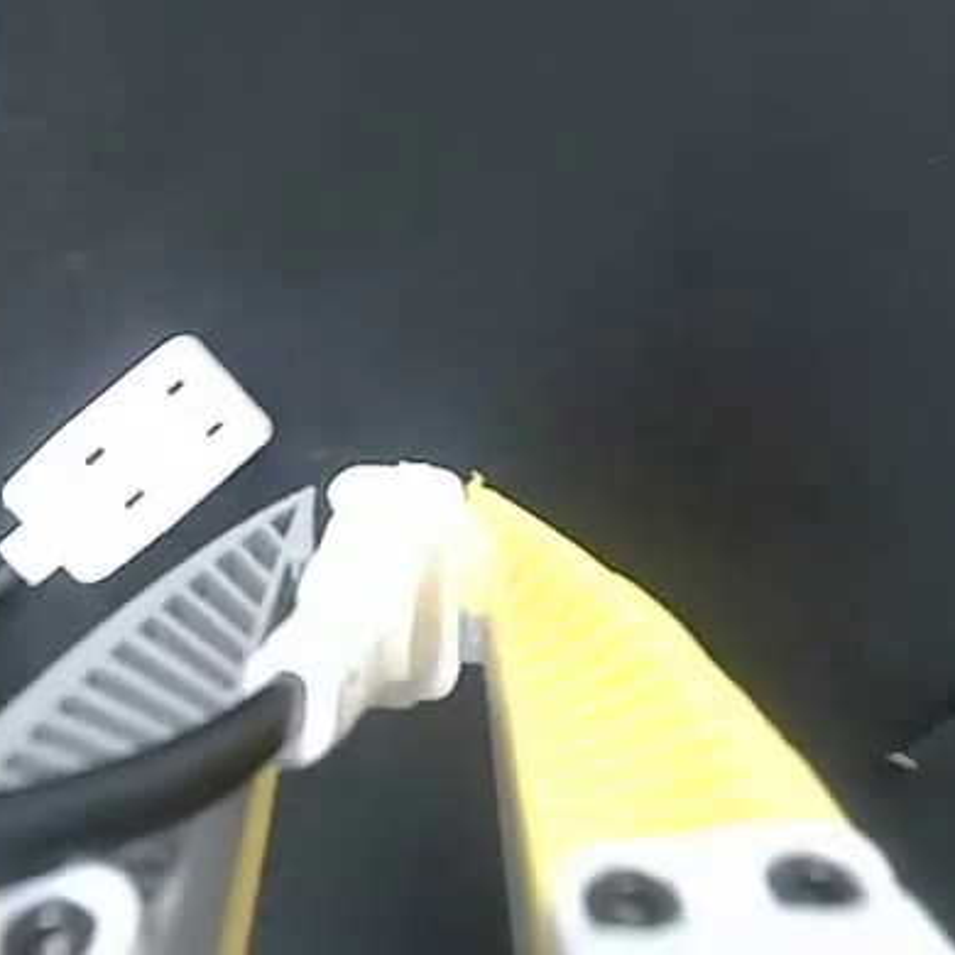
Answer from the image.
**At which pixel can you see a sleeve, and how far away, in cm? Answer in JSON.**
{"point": null, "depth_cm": null}

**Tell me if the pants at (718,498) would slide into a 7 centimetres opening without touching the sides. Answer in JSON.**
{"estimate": null}

